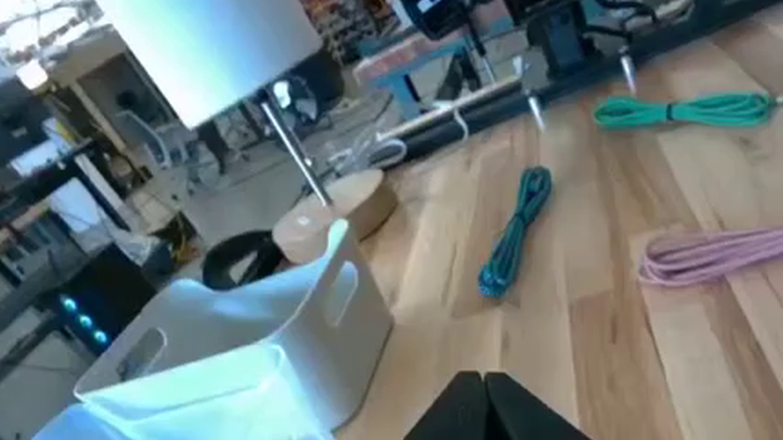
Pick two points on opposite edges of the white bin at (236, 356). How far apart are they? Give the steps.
Real size ≈ 20.4 cm
Edge pixels: (95, 414), (386, 306)
Apparent size = √((386 − 95)² + (414 − 306)²) = 310 px
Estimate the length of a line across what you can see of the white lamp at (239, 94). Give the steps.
Real size ≈ 14.5 cm
Edge pixels: (194, 126), (319, 38)
Apparent size = √((319 − 194)² + (126 − 38)²) = 153 px
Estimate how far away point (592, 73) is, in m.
0.658
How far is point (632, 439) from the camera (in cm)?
26.7
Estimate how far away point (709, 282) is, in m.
0.325
